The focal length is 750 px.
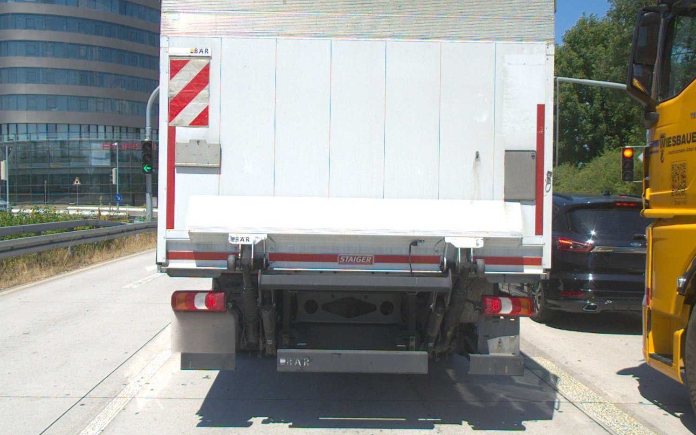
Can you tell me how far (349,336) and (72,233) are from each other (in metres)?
12.9

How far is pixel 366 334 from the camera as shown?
533cm

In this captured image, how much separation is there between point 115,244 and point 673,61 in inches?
687

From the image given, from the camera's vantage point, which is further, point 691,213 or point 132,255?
point 132,255

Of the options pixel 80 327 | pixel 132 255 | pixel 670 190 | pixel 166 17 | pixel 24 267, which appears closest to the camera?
pixel 166 17

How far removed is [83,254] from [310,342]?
545 inches

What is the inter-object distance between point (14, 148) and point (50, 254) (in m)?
34.4

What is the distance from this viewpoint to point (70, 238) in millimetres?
16709

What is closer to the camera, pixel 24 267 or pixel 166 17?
pixel 166 17

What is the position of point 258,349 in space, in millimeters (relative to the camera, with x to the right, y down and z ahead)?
(-596, 841, 5030)

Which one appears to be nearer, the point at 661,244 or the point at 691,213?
the point at 691,213

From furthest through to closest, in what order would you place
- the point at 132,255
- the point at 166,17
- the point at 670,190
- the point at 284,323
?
1. the point at 132,255
2. the point at 670,190
3. the point at 284,323
4. the point at 166,17

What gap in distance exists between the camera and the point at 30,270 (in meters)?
14.2

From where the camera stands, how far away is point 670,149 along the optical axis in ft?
18.8

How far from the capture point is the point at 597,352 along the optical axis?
25.9ft

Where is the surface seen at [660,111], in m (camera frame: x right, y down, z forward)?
(2.42, -0.78, 5.91)

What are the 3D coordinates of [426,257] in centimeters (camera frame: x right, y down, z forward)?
(50, 24, 481)

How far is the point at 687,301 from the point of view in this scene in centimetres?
579

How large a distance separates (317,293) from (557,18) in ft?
7.66

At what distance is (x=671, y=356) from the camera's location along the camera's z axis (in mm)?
5737

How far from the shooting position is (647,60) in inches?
225

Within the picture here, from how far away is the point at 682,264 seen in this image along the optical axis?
18.0 ft

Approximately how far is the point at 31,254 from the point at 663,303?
13.2 m
